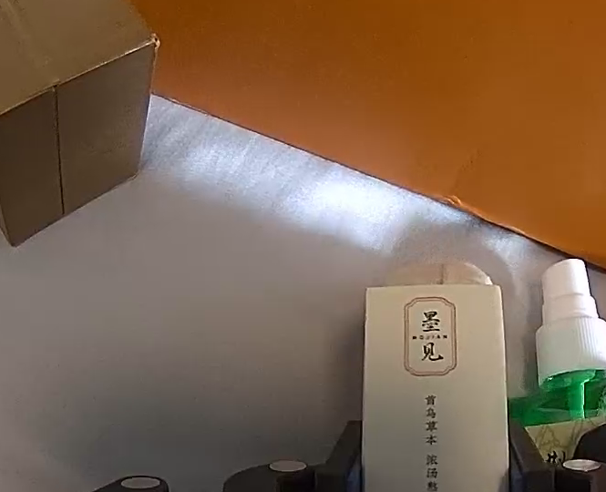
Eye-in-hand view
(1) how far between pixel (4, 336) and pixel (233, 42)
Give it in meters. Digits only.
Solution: 0.095
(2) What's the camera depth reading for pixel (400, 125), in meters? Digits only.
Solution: 0.183
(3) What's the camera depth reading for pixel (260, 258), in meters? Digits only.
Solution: 0.190
